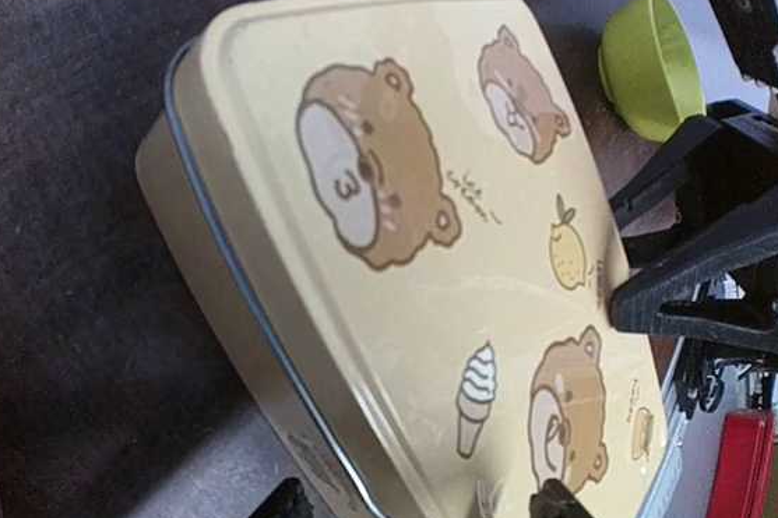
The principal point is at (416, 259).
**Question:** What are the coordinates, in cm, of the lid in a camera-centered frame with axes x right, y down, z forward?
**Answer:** (-0.3, -2.5, 9.0)

